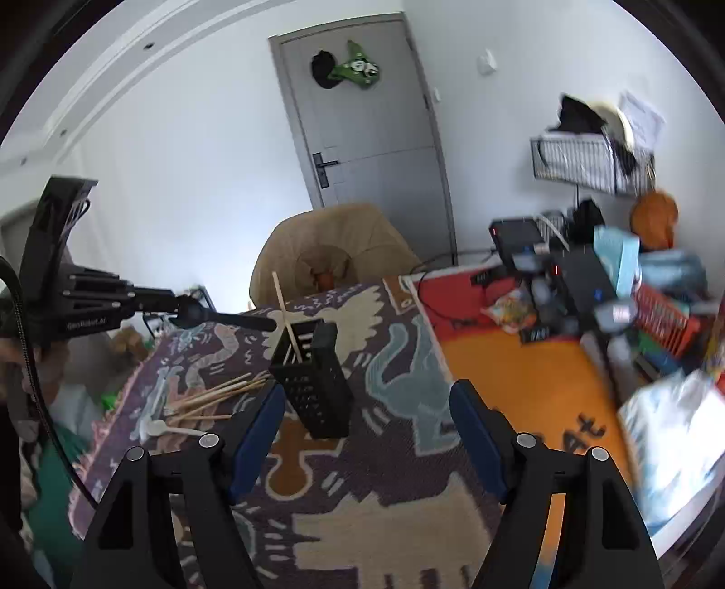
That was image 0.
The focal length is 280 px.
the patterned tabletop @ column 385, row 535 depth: 0.19 m.
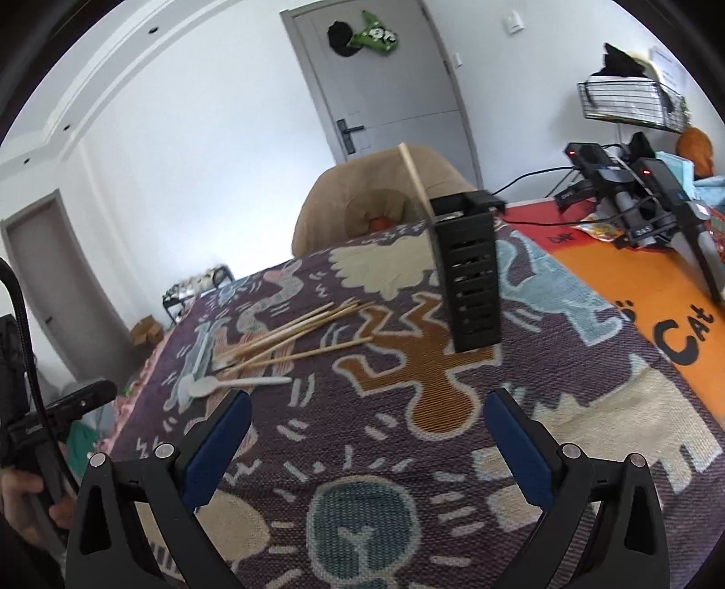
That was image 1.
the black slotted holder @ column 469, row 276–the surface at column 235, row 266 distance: 2.00 m.
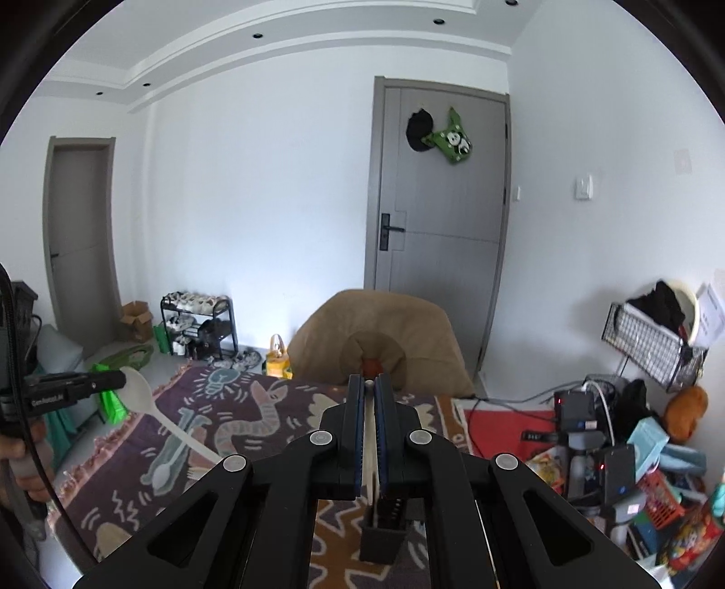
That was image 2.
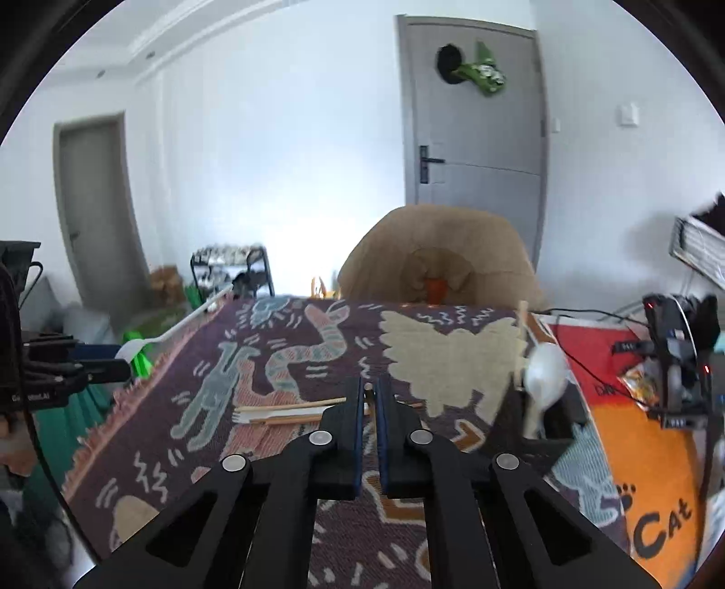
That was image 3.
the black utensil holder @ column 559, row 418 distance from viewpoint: 0.16 m.
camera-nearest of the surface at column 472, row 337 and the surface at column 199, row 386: The surface at column 199, row 386.
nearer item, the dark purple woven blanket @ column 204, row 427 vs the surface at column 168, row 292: The dark purple woven blanket @ column 204, row 427.
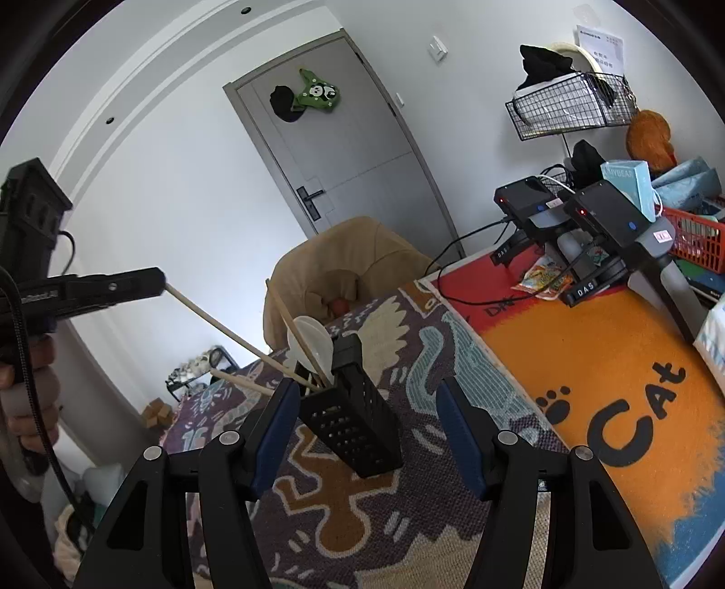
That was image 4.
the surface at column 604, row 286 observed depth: 0.20 m.
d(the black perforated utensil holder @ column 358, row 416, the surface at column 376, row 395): 0.06 m.
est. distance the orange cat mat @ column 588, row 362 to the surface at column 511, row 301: 0.16 m.
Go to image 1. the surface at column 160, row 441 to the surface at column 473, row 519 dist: 0.34 m.
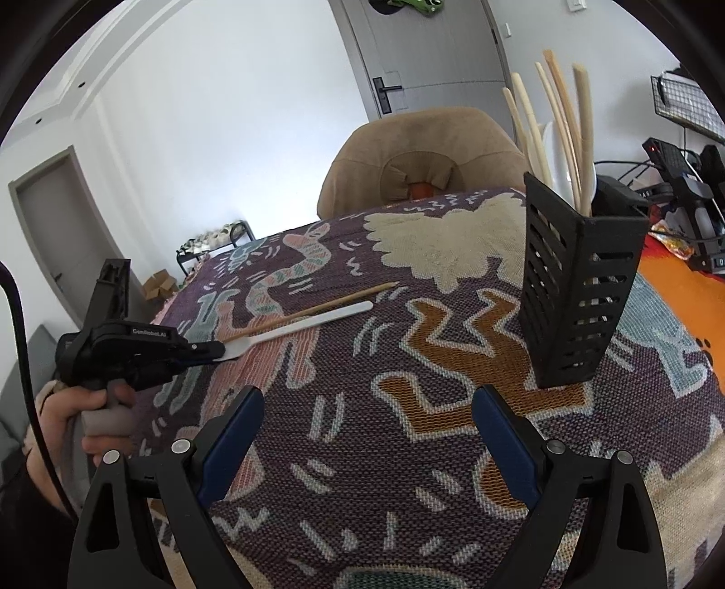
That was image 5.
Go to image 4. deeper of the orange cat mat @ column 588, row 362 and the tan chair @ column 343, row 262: The tan chair.
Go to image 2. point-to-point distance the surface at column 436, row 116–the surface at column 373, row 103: 0.39 m.
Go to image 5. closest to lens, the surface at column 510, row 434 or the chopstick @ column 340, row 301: The surface at column 510, row 434.
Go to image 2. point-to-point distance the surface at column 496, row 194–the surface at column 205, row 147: 2.03 m.
